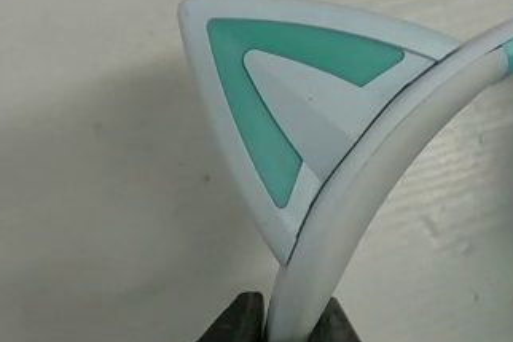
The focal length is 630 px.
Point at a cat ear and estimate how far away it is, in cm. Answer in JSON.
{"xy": [297, 73], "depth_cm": 11.6}
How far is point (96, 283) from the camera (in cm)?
18.0
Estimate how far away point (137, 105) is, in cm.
17.6
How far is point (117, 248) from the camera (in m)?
0.179
